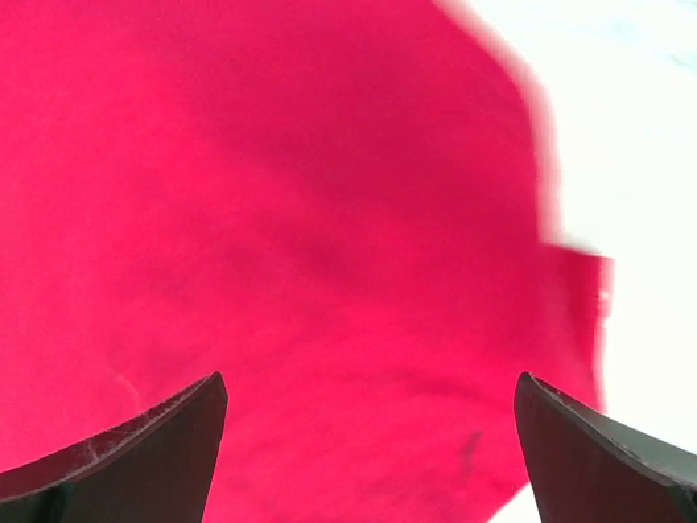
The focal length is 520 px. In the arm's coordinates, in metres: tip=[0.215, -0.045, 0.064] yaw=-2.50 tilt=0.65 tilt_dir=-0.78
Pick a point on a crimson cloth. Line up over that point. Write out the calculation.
Crimson cloth: pixel (279, 194)
Going straight down, the gripper lands at: (385, 341)
Offset right in the image ≈ -0.040 m
Offset up in the image ≈ 0.056 m
Image right, in the arm's axes = (cos(yaw), sin(yaw)) = (cos(-2.50), sin(-2.50)) = (-0.801, -0.598)
Image up, in the arm's axes = (-sin(yaw), cos(yaw)) = (0.598, -0.801)
Move = offset right · image right + offset up · image up = -0.040 · (-0.801, -0.598) + 0.056 · (0.598, -0.801) = (0.066, -0.021) m
Goal = tip + move = (0.215, -0.045) + (0.066, -0.021) = (0.281, -0.066) m
Length of the move = √(0.066² + (-0.021)²) = 0.069 m
Lined up before the move (within 0.02 m)? 0.069 ≥ 0.02, so no
